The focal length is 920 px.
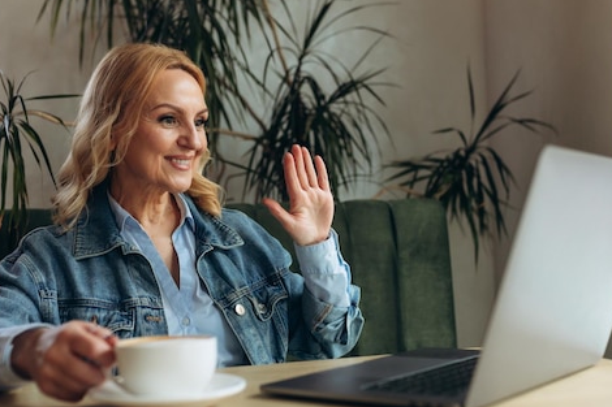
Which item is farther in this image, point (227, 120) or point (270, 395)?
point (227, 120)

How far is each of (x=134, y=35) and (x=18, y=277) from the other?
5.01 ft

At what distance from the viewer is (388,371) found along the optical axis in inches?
42.7

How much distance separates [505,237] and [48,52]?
1.70m

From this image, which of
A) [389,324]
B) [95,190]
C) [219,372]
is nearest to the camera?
[219,372]

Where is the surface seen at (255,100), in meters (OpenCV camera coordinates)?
(-0.17, -0.35, 3.19)

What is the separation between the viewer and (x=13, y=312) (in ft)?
4.41

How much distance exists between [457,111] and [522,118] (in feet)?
1.15

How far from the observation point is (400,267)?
239 centimetres

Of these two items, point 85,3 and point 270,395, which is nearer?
point 270,395

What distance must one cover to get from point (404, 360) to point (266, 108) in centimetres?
207

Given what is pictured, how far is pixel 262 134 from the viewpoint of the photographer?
3128 mm

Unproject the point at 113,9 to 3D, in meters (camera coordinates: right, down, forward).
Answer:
(-0.63, -0.63, 3.03)

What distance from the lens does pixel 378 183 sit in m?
3.29

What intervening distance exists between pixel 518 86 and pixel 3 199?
184cm

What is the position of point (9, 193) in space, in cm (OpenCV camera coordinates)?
(-92, -3, 285)

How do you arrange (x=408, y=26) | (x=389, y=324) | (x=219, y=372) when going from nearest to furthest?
1. (x=219, y=372)
2. (x=389, y=324)
3. (x=408, y=26)

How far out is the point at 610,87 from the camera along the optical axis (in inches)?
105

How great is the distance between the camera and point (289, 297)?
1.72 metres

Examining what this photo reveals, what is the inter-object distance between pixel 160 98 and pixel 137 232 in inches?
11.0

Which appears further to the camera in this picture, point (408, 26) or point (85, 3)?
point (408, 26)

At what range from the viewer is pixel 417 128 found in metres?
3.36

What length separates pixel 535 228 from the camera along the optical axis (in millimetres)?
775
